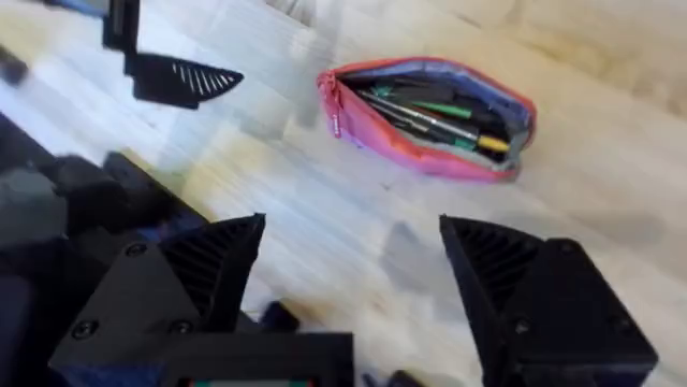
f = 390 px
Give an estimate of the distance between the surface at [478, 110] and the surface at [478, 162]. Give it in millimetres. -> About 80 mm
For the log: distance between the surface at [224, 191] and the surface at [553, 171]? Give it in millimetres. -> About 400 mm
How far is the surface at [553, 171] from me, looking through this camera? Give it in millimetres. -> About 413 mm
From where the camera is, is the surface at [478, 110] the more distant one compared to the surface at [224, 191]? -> No
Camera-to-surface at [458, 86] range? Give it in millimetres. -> About 391 mm
